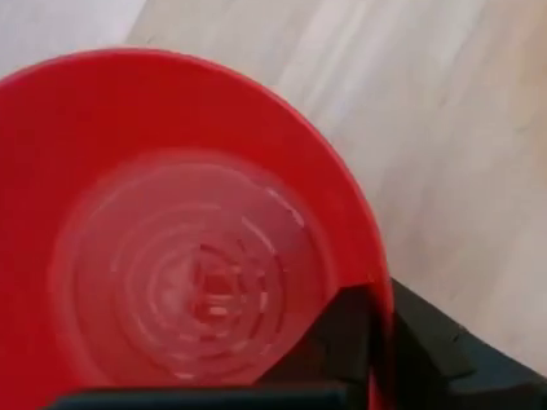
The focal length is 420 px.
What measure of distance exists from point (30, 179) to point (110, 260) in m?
0.031

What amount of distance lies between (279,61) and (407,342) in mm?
94

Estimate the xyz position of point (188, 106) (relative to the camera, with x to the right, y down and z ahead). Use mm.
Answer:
(-21, -25, 112)

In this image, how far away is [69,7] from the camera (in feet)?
0.443

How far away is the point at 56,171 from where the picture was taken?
12.0 centimetres

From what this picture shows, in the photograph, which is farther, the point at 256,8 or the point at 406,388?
the point at 256,8

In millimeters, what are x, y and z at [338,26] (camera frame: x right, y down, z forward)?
(20, -55, 130)

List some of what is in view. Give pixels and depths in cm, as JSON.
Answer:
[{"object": "red mini bowl", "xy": [157, 241], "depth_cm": 13.0}]

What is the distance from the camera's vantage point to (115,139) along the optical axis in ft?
0.396

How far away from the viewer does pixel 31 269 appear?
0.411ft

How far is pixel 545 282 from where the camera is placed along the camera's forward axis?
128mm

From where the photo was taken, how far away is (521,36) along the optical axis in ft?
0.414

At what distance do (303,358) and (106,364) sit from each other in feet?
0.297

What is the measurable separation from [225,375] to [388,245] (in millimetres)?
65

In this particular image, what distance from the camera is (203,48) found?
133 millimetres

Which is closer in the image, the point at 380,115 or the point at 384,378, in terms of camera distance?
the point at 384,378

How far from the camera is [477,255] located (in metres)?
0.129
